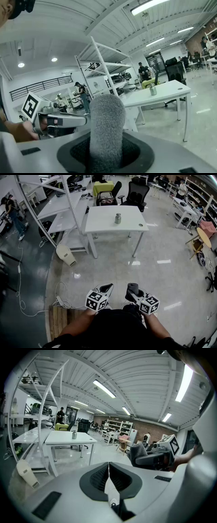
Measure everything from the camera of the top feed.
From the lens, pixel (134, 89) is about 2067 millimetres away.
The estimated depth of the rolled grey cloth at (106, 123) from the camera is 64 millimetres.
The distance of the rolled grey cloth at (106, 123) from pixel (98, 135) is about 15 millimetres.
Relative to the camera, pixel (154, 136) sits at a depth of 887 millimetres.
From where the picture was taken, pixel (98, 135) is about 57 millimetres away.
